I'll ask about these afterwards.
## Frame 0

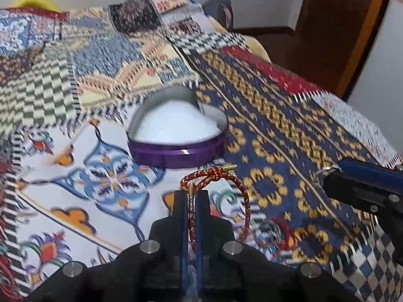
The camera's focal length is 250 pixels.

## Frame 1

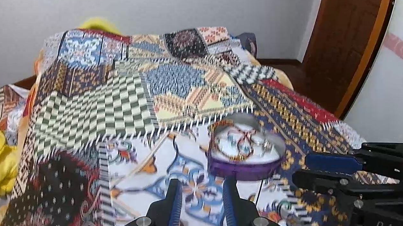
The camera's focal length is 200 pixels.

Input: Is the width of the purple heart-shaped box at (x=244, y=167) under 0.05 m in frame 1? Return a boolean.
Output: false
